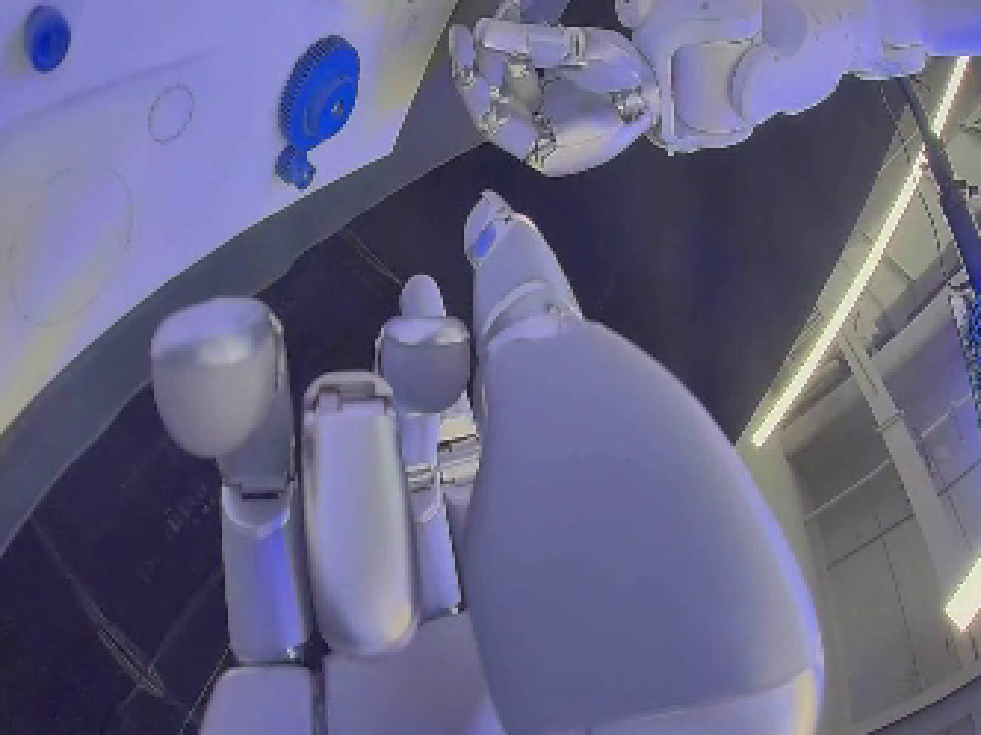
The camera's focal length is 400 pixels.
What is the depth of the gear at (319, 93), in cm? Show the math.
Actual size ≈ 5.8 cm
Edges: (294, 146), (345, 43)
Size in the image = √((345 - 294)² + (146 - 43)²) = 115 px
Distance from the camera = focal length · actual size / size in the image = 400 · 5.8 / 115 = 20.2 cm
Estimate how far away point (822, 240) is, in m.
1.097
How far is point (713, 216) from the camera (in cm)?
107.2
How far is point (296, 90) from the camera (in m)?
0.179
